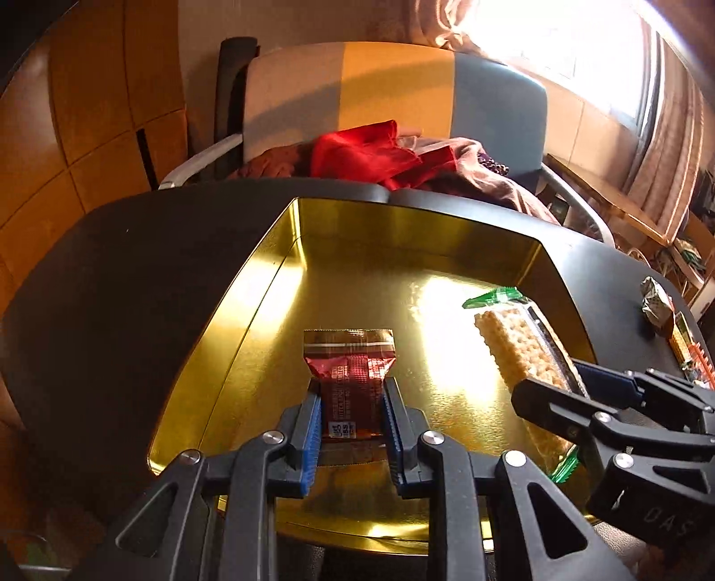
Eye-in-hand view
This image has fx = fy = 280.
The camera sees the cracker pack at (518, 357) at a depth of 0.109 m.
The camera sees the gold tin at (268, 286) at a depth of 0.242 m.
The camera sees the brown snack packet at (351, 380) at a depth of 0.107 m.
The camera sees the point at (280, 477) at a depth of 0.065 m.
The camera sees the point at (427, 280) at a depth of 0.259 m.
